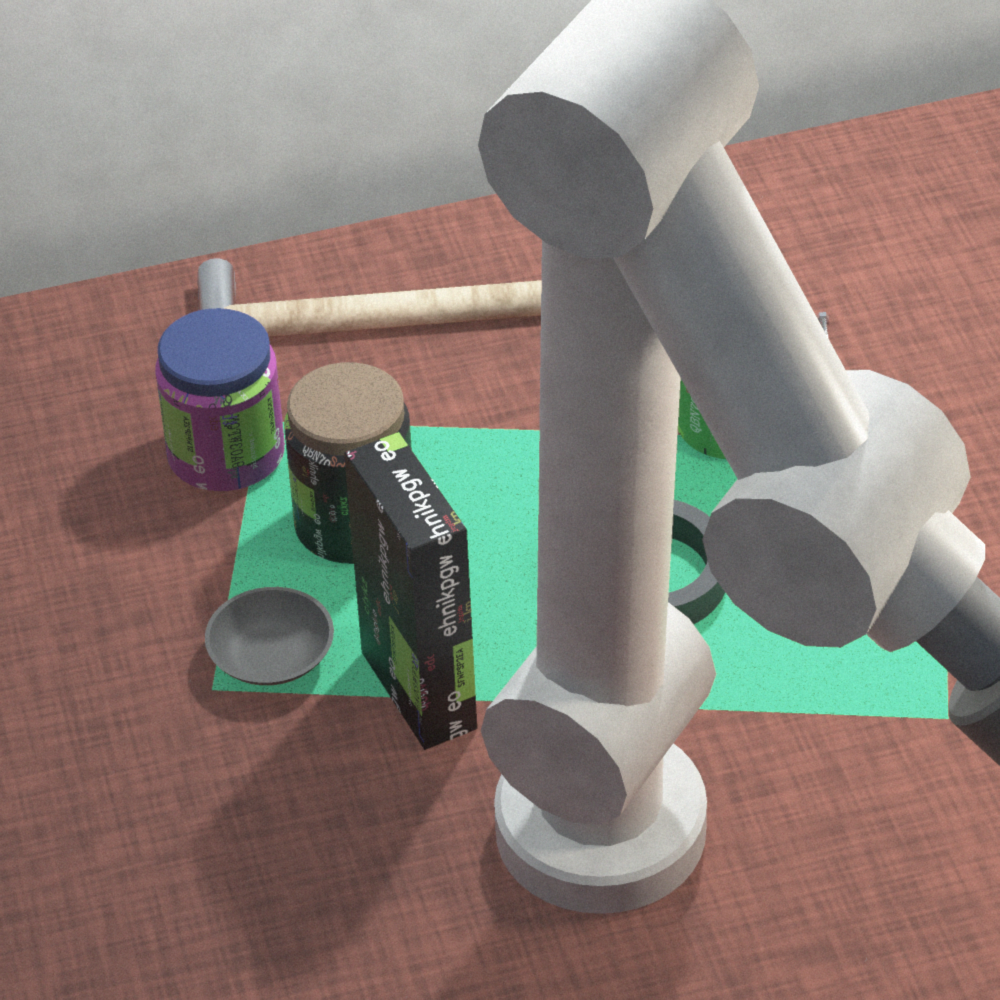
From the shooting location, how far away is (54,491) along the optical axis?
234.2 centimetres

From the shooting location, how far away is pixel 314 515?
2.25 meters

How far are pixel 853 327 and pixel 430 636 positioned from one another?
1.611 feet

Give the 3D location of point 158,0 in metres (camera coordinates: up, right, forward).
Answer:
(0.380, -0.260, 2.606)

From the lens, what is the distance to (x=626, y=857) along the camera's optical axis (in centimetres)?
206.1

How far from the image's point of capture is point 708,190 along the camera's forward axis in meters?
1.68

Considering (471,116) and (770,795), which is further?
(471,116)

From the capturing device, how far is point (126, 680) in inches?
87.36

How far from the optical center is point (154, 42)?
8.635 feet

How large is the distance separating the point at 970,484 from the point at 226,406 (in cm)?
50.5

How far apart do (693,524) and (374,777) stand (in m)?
0.28

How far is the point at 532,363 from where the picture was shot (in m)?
2.42

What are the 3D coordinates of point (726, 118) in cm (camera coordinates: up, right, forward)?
(18.9, 11.2, 169.3)

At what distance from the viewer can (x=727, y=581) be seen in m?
1.76

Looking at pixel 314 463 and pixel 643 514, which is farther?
pixel 314 463

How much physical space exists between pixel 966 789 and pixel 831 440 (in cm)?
48.3

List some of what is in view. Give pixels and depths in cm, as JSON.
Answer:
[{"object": "bowl", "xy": [269, 635], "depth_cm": 223.7}, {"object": "hammer", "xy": [370, 305], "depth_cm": 242.9}]

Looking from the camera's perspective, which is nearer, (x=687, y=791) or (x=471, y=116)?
(x=687, y=791)
